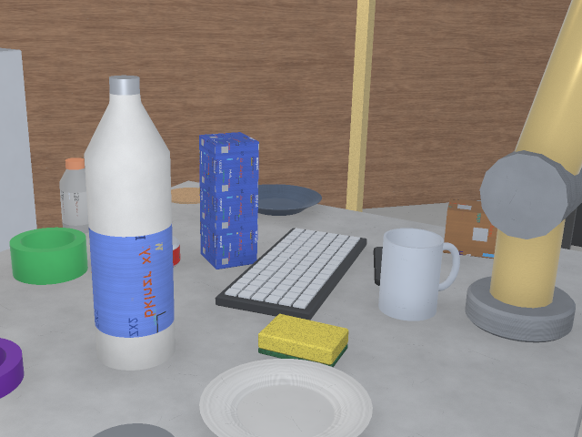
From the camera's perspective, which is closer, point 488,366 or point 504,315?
point 488,366

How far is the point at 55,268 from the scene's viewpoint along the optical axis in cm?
98.4

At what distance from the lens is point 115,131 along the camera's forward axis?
711 mm

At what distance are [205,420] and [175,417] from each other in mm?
43

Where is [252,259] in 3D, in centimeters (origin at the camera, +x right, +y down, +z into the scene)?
(-5.8, 6.2, 107.7)

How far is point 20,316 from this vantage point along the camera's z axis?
2.935 ft

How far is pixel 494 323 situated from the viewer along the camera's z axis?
875 millimetres

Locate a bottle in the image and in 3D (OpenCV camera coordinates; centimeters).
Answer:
(130, 233), at (-16.4, 1.5, 73.0)

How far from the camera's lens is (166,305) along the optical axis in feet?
2.567

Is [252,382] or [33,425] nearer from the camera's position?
[33,425]

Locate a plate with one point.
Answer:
[285,199]

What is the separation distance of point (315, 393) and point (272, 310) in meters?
0.191

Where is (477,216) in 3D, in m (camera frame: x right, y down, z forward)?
(0.293, -0.004, 1.117)

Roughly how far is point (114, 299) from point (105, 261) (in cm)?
4.3

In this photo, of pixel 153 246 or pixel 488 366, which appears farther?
pixel 488 366

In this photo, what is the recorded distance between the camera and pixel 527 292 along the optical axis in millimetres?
874

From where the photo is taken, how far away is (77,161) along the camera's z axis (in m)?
1.161

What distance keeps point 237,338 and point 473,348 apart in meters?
0.281

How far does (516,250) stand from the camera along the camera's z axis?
865 millimetres
